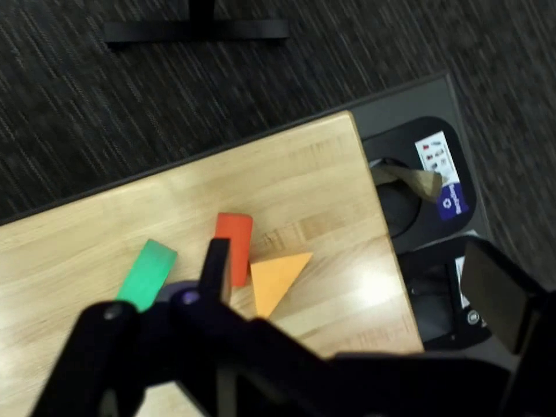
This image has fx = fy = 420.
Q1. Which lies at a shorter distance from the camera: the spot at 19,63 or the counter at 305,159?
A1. counter at 305,159

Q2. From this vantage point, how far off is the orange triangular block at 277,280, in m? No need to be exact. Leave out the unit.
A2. 0.47

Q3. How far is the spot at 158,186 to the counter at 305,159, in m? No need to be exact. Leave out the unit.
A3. 0.17

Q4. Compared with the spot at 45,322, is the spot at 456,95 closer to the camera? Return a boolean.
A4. false

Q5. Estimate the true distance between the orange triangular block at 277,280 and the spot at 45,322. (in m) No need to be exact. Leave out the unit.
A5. 0.26

